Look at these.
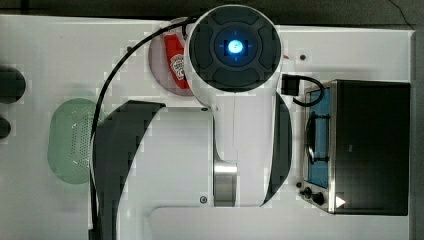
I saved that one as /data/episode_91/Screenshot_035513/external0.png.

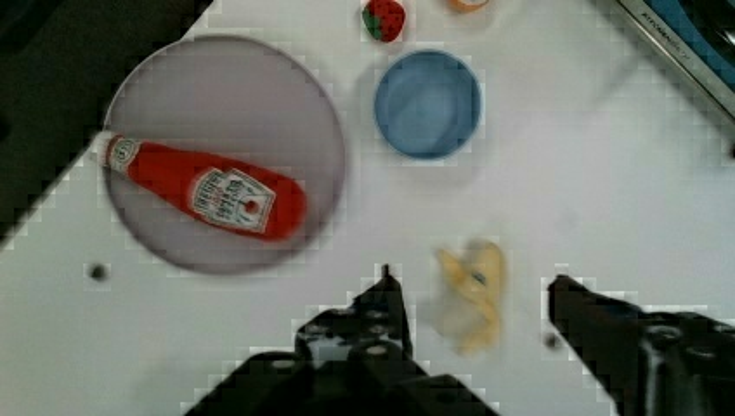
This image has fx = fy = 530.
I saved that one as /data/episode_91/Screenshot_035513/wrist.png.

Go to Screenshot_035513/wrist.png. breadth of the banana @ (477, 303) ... 6.9 cm
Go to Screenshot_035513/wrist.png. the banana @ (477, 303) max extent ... 12.0 cm
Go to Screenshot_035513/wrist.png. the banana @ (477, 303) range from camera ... 56.9 cm
